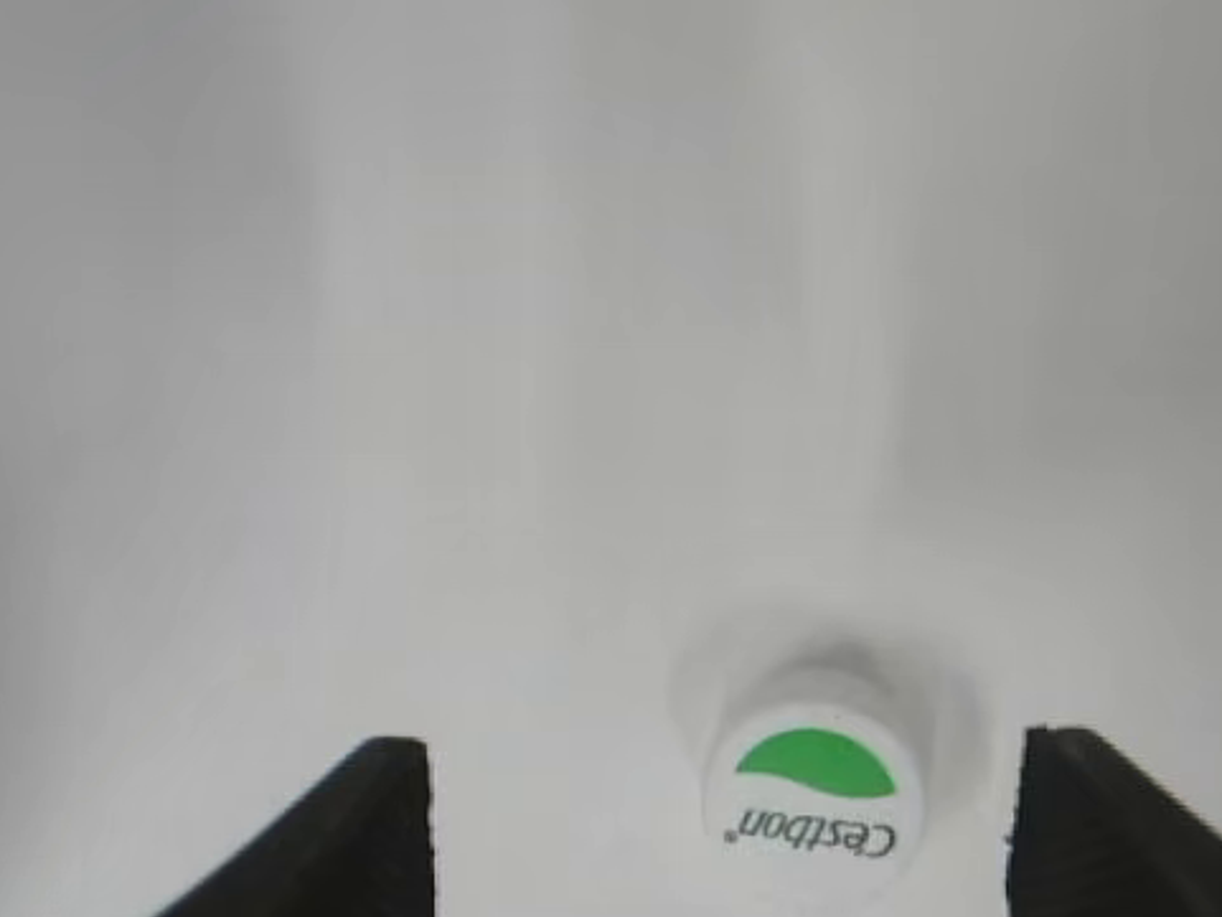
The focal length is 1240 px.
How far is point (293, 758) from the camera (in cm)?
18.2
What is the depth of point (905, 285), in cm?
15.4
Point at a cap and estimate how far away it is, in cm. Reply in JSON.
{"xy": [819, 778], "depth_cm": 16.4}
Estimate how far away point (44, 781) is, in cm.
18.8
